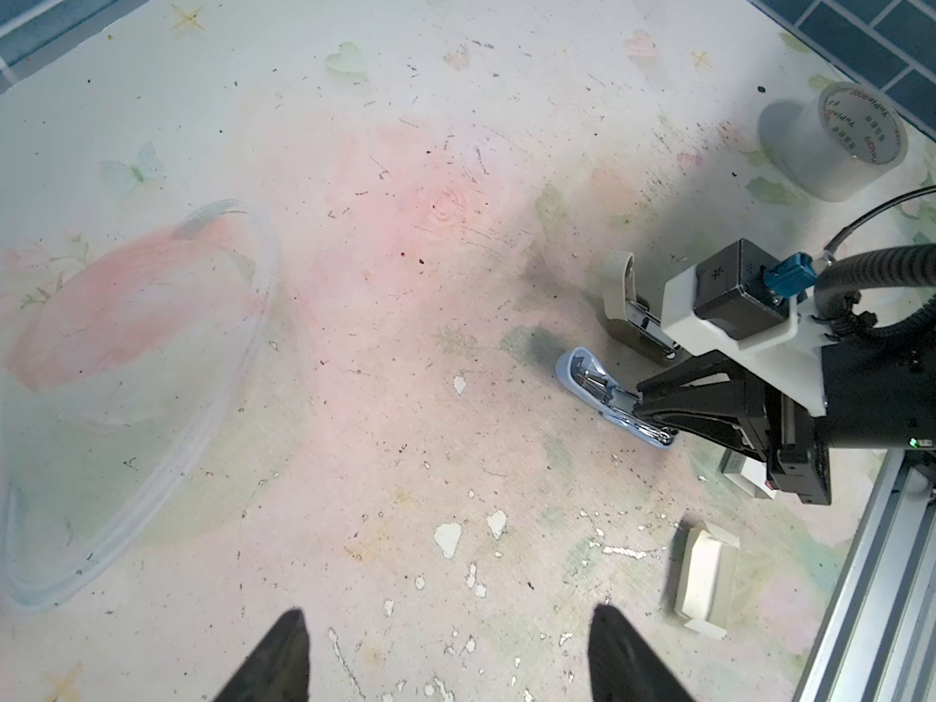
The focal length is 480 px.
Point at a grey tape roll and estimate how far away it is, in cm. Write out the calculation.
Position in the image: (834, 141)
Endpoints: (811, 102), (868, 183)
Size in the image = √((868 - 811)² + (183 - 102)²) = 99 px
Real size ≈ 8.5 cm
Depth = focal length × real size / size in the image = 480 × 8.5 / 99 = 41.2 cm
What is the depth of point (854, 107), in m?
0.449
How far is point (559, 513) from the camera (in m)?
0.341
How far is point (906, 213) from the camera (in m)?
0.481
